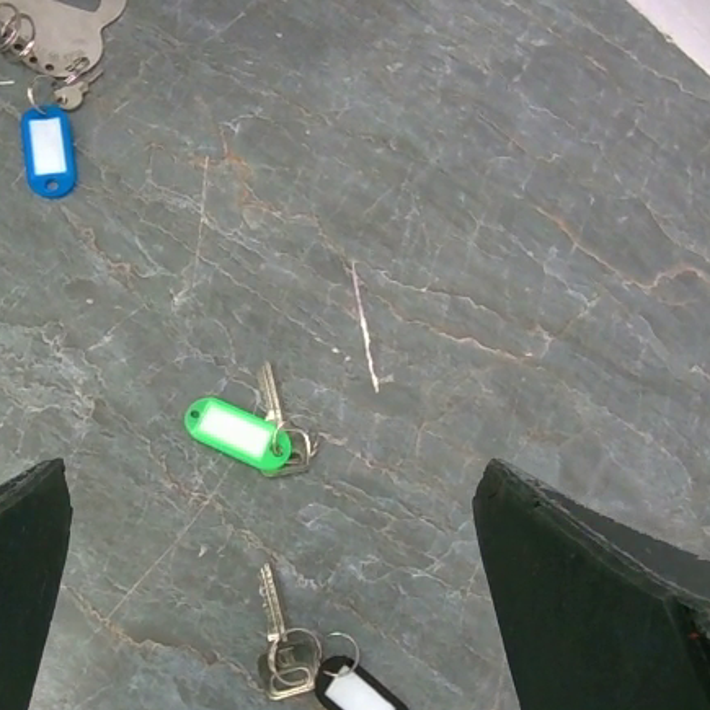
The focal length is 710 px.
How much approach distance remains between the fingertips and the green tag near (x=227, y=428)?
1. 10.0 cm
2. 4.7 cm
1.
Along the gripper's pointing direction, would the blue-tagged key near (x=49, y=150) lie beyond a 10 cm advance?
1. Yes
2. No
1.
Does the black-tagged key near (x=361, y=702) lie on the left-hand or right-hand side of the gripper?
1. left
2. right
2.
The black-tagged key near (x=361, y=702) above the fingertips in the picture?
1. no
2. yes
1.
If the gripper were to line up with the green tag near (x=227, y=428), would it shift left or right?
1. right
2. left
2.
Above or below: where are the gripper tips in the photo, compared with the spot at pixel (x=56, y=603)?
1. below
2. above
2.
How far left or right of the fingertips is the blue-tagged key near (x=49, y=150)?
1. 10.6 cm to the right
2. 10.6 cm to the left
2.
